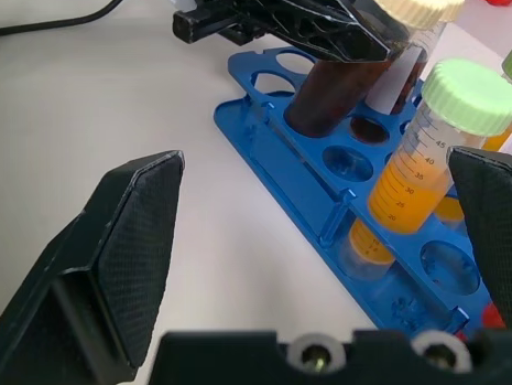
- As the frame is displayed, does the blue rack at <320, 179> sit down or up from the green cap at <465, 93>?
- Down
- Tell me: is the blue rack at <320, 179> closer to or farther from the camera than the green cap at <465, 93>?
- Farther
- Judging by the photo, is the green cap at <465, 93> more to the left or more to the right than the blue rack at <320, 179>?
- Right
